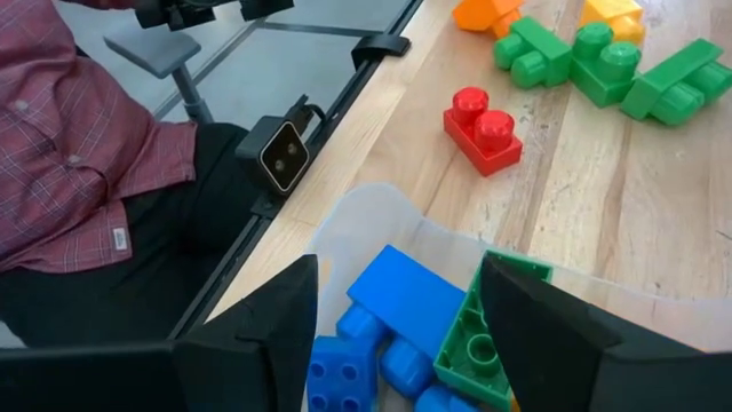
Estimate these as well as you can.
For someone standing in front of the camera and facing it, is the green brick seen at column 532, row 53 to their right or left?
left

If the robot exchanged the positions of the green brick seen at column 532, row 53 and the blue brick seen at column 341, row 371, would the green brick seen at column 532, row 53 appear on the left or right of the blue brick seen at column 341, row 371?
left

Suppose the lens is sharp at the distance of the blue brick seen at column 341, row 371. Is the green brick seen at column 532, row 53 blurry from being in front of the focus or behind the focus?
behind the focus

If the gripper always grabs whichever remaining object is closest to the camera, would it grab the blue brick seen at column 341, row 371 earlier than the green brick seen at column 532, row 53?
yes

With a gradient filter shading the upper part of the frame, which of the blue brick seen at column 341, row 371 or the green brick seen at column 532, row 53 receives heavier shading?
the green brick

